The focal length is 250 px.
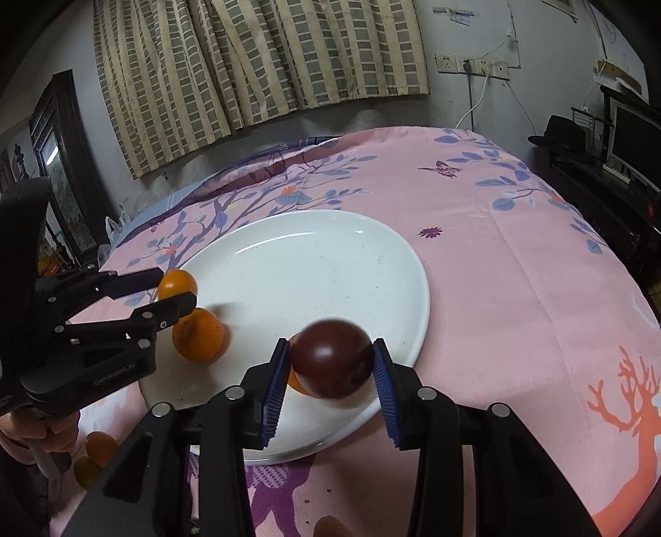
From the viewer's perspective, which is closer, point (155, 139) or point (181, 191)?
point (181, 191)

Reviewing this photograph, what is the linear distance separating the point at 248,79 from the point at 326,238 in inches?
34.77

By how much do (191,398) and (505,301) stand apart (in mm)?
260

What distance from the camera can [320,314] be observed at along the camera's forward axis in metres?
0.204

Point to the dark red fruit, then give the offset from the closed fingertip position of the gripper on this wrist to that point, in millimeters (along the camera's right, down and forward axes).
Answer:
(331, 358), offset (-1, -6, -31)

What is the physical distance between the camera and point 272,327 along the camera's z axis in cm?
20.5

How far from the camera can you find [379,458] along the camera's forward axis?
11.9 centimetres

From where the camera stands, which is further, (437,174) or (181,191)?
(181,191)

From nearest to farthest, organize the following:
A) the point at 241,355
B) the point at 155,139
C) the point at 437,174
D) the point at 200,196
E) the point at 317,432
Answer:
the point at 317,432 < the point at 241,355 < the point at 437,174 < the point at 200,196 < the point at 155,139

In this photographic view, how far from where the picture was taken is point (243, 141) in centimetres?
94.2

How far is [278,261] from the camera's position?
26.5 centimetres

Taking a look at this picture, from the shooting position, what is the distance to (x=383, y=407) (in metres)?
0.082

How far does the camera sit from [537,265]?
0.585ft

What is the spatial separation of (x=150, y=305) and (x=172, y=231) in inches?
14.83

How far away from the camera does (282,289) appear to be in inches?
9.28

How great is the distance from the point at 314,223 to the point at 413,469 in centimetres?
24.7

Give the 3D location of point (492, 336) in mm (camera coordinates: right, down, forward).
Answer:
(114, 39, 152)

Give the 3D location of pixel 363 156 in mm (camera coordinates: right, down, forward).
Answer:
(65, -259, 479)
